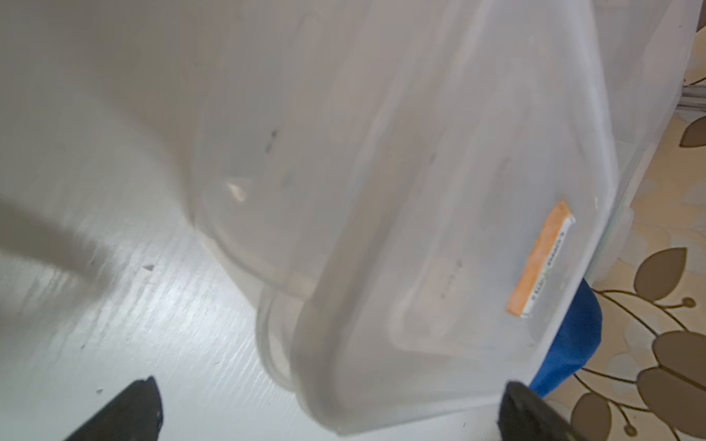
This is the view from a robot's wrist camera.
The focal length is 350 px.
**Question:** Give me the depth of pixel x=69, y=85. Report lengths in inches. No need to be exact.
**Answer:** 3 in

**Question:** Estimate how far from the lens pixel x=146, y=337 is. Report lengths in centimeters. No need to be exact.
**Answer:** 12 cm

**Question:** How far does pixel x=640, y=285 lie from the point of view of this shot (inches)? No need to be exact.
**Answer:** 27 in

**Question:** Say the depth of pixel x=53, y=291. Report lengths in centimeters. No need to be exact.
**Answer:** 10 cm

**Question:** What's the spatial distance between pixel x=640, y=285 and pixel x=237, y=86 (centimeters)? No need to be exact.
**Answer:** 83 cm

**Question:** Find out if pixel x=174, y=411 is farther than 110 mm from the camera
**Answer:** Yes

